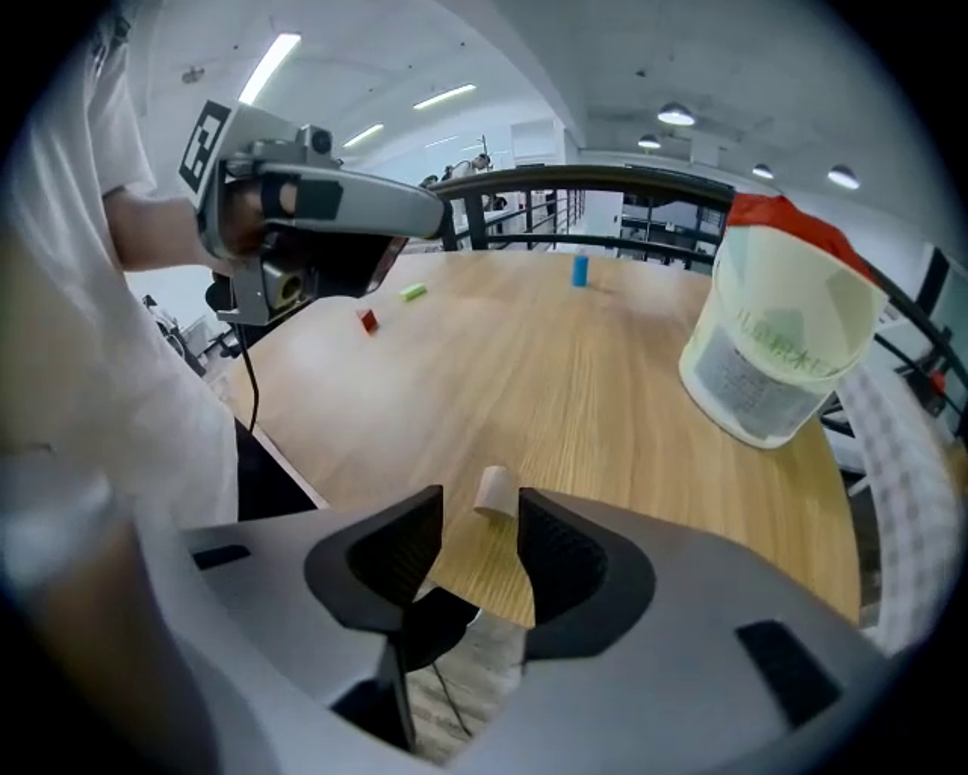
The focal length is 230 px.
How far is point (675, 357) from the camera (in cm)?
25.6
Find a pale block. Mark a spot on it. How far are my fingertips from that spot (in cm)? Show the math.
Where the fingertips would meet: at (464, 487), depth ≈ 10.7 cm
Pale block: at (493, 491), depth ≈ 16.3 cm
Forward = object depth − fingertip depth = 16.3 − 10.7 = 5.6 cm
Right of the fingertips ≈ 1.8 cm
Down from the fingertips ≈ 3.1 cm
Straight-line distance = √(forward² + right² + down²) = √(5.6² + 1.8² + 3.1²) = 6.6 cm
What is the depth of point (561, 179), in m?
0.551
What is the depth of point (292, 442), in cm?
24.4
